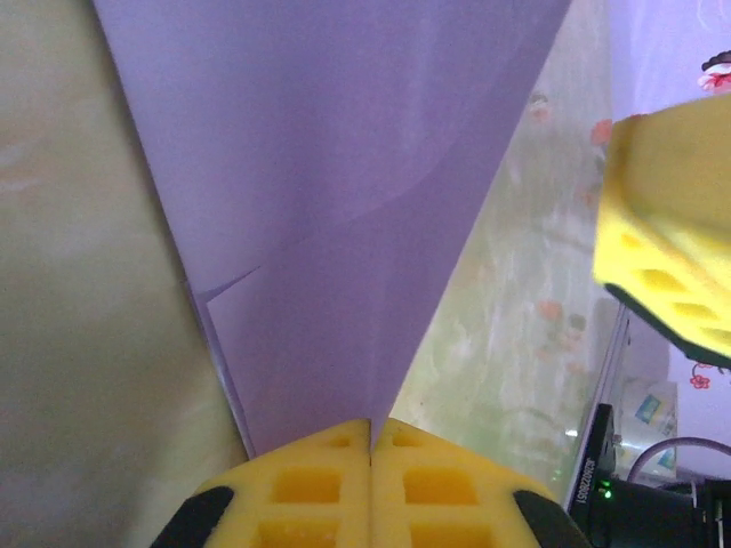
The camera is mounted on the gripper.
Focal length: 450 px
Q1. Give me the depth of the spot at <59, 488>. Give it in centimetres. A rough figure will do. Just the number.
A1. 6

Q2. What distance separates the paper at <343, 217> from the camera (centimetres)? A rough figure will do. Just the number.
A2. 10

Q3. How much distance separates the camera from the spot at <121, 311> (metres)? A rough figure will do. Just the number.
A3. 0.06

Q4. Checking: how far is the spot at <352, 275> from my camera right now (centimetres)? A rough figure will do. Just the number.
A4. 11

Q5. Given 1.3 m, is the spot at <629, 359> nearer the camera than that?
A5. yep

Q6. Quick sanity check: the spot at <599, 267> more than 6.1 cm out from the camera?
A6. yep

